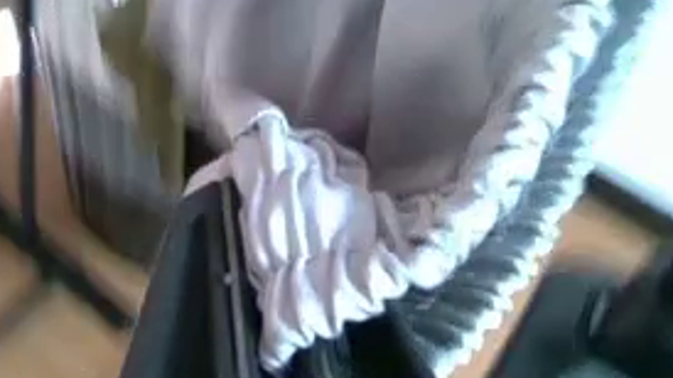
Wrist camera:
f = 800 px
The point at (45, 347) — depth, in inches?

37.8

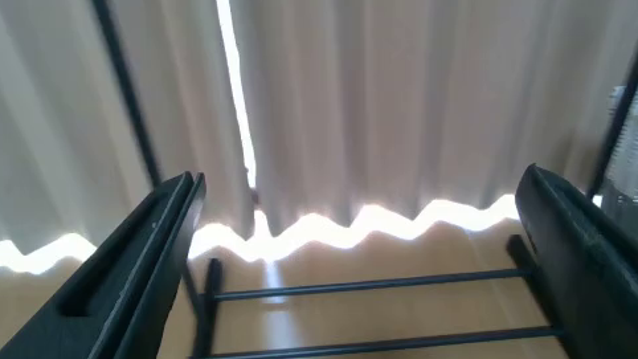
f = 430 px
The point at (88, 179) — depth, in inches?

40.0

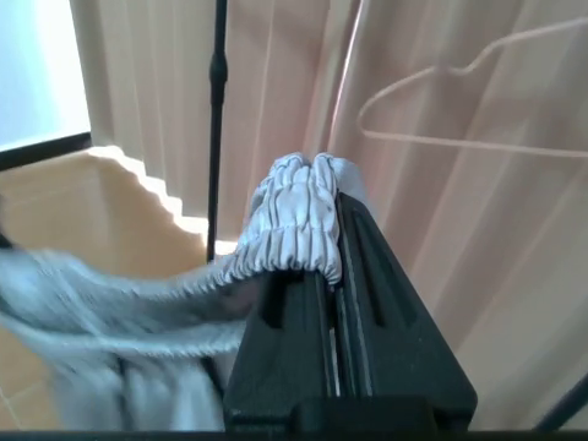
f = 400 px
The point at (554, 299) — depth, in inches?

32.1

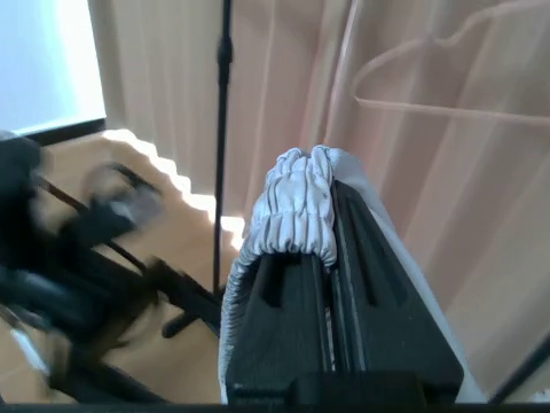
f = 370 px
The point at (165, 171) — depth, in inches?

59.0

